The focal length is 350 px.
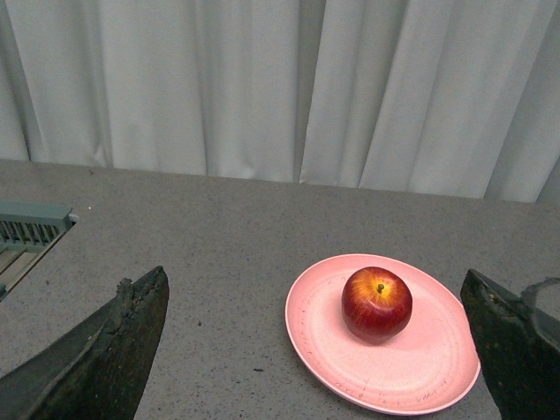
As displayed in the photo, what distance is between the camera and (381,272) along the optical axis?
41.0 centimetres

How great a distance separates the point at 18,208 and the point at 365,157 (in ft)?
2.121

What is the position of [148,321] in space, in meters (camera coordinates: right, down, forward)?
(-0.032, 0.027, 0.085)

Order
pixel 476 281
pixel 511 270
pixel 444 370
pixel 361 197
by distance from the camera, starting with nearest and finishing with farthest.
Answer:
pixel 476 281 < pixel 444 370 < pixel 511 270 < pixel 361 197

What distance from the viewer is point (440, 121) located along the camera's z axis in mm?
665

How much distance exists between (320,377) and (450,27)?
57.8 centimetres

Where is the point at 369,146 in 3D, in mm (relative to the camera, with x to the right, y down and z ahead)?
(178, -125, 700)

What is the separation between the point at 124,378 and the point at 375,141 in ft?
2.174

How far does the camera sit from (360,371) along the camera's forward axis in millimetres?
380

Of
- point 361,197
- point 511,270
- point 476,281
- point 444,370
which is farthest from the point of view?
point 361,197

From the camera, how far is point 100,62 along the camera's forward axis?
0.654 metres

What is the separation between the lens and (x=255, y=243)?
0.569 metres

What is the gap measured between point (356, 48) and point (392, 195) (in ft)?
0.966

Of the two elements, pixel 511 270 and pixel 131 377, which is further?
pixel 511 270

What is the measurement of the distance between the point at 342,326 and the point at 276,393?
115 millimetres

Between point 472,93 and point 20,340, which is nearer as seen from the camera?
point 20,340

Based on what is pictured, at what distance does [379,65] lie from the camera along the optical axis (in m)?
0.624

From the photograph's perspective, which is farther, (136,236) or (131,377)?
(136,236)

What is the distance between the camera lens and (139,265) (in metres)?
0.512

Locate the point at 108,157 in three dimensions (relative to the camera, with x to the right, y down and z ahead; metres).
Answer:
(-0.378, -0.116, 0.773)

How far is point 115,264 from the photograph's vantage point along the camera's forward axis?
51.2cm

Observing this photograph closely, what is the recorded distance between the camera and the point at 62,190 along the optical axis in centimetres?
67.9

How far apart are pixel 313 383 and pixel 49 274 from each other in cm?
38.8
